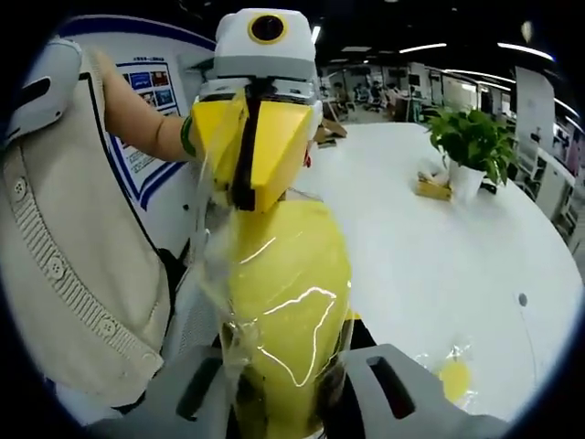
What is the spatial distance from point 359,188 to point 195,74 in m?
2.660

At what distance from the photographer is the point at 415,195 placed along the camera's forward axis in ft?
1.866

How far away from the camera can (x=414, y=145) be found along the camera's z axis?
94.6 centimetres

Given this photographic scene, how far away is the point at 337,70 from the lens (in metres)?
4.377

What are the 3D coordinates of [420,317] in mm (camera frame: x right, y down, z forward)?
(241, 193, 271)

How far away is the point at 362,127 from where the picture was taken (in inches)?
55.56

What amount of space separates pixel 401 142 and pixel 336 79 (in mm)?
5086

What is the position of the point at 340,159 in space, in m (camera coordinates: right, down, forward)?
(0.227, -0.278, 0.902)

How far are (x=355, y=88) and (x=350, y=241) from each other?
228.28 inches

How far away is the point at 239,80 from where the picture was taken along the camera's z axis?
0.382ft

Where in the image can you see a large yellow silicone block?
[285, 302]

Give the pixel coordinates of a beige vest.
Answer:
[64,265]

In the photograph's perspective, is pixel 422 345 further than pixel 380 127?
No

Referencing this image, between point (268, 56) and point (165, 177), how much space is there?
1874mm

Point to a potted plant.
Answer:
(471,146)

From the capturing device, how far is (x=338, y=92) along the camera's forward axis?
15.784 ft

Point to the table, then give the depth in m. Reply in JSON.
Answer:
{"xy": [411, 238], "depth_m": 0.432}

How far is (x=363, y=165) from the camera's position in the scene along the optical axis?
81.2 cm

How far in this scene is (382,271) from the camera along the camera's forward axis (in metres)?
0.382

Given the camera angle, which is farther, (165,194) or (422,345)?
(165,194)

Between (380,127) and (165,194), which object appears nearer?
(380,127)

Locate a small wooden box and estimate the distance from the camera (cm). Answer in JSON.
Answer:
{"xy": [431, 187], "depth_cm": 51.8}
